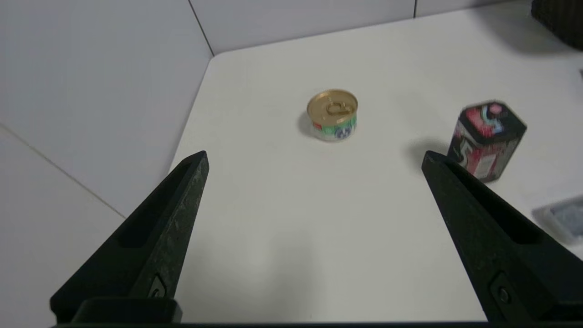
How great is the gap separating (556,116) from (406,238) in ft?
0.79

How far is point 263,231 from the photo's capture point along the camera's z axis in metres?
0.34

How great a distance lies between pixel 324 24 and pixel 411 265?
1.521 ft

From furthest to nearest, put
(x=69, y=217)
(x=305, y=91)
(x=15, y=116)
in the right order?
(x=305, y=91) > (x=69, y=217) > (x=15, y=116)

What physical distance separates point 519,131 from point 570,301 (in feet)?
0.79

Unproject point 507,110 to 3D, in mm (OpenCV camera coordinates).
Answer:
(200, -47, 265)

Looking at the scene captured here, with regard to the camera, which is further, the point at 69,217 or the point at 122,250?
the point at 69,217

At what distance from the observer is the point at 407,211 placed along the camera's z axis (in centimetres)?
31.4

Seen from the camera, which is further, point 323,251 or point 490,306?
point 323,251

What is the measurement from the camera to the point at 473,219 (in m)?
0.09

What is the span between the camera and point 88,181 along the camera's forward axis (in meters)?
0.30

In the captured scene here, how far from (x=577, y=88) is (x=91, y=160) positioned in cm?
57.5

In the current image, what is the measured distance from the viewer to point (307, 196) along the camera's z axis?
0.35 meters

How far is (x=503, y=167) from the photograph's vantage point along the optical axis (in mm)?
288

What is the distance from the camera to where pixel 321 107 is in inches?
15.46

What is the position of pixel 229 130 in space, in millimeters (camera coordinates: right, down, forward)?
(-92, -49, 455)

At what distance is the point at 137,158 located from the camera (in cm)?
37.8

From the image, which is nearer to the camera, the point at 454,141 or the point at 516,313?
the point at 516,313

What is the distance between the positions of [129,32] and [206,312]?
0.35 metres

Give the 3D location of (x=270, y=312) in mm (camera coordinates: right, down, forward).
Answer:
(-18, 145, 282)

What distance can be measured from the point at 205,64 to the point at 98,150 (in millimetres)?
325

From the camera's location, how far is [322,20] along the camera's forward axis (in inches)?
22.02

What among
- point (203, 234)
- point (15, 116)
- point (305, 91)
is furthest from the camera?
point (305, 91)
